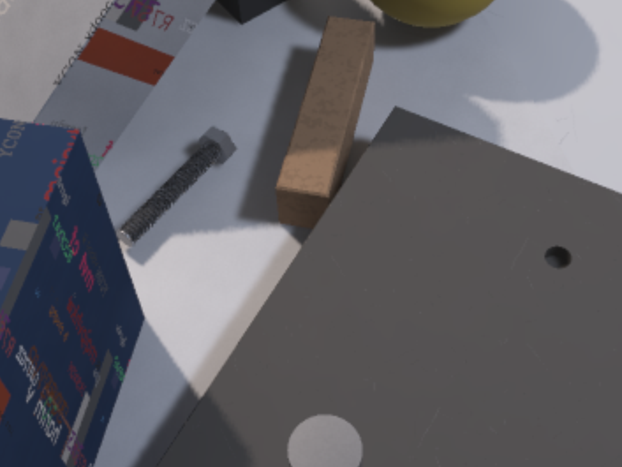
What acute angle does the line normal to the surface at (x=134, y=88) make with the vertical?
about 90°
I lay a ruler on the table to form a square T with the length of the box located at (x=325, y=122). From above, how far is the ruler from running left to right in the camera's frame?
about 16°
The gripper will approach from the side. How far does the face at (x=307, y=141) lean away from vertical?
about 90°
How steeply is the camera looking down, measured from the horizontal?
about 56°
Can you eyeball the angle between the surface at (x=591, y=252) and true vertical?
about 90°
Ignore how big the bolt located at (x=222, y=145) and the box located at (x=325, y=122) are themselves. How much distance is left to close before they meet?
about 2 centimeters
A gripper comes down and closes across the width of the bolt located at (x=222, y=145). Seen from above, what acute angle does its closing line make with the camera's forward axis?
about 54°
